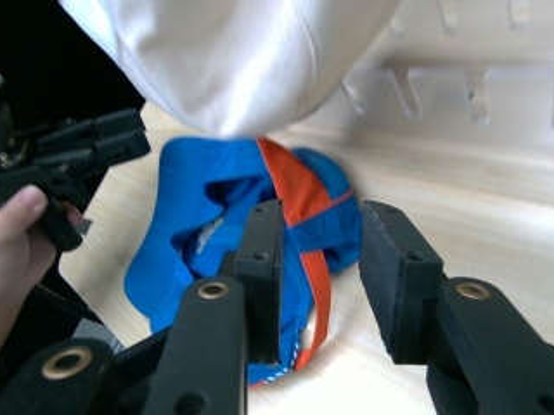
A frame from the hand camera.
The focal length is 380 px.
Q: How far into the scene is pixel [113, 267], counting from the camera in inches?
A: 16.4 inches.
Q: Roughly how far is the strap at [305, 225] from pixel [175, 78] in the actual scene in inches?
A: 4.5 inches.
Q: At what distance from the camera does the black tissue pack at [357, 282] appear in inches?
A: Not in this picture.
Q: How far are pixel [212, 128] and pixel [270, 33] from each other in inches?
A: 2.0 inches.
